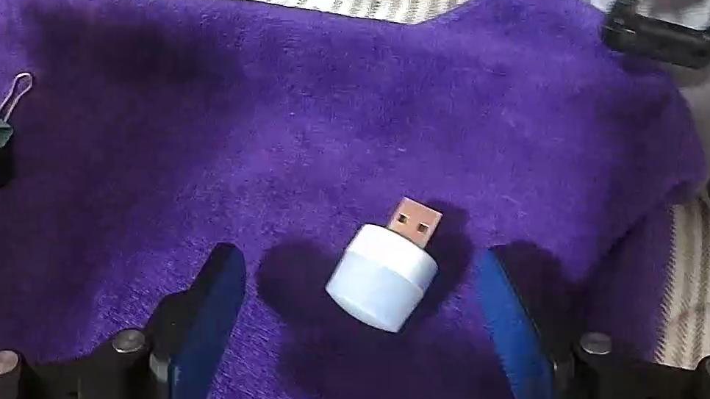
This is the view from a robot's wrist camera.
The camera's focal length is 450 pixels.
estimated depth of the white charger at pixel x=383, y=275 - 10.8cm.
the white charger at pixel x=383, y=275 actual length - 3.6cm.
